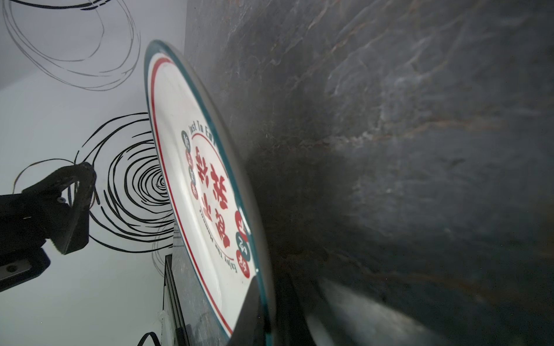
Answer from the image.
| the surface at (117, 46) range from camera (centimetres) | 39.3 |
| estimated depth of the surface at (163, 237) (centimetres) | 49.3 |
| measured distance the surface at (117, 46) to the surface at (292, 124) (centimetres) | 49.2 |
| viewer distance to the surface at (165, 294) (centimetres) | 48.1 |
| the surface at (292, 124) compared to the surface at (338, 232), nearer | surface at (338, 232) |
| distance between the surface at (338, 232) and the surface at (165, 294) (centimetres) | 56.4 |
